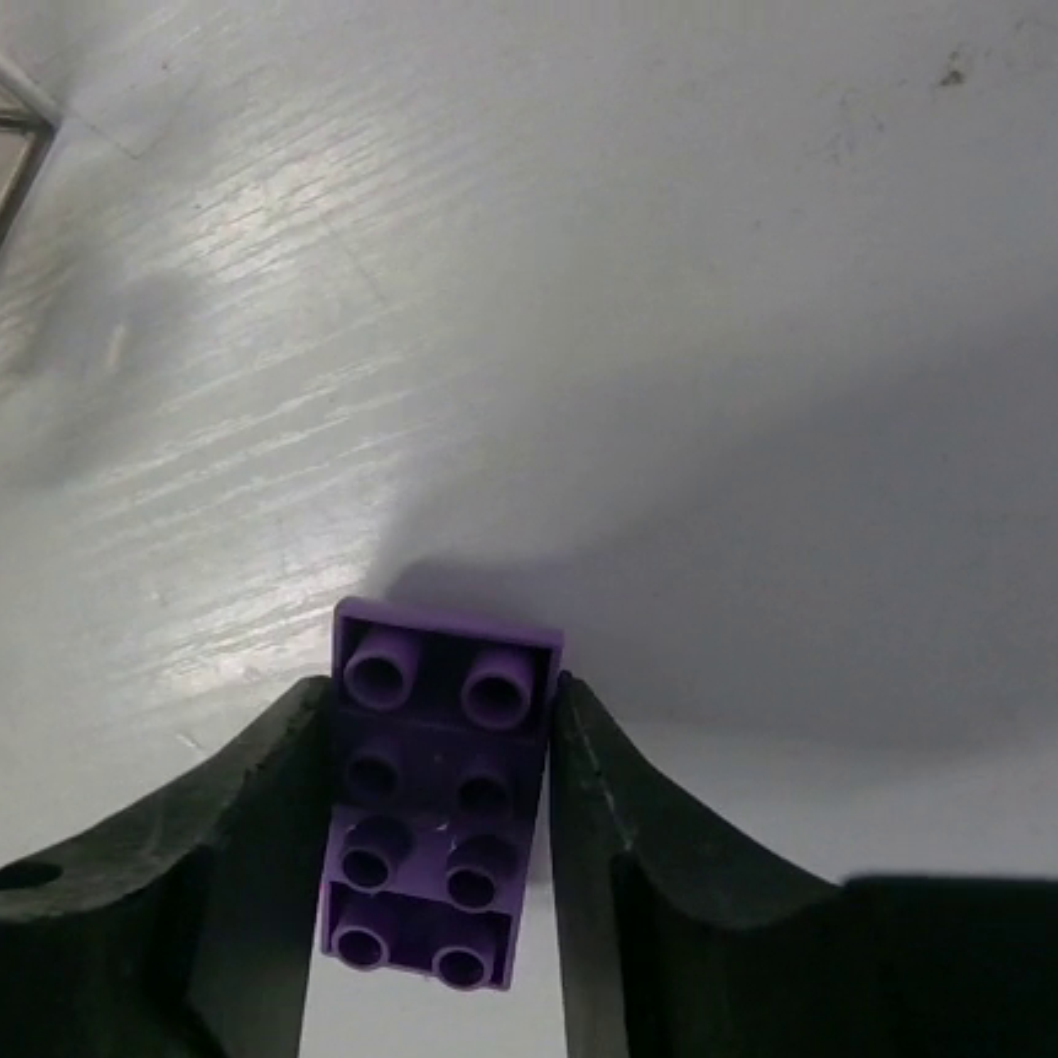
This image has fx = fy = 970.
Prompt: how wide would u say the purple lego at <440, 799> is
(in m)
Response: 0.029 m.

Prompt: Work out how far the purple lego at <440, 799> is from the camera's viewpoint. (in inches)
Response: 5.6 in.

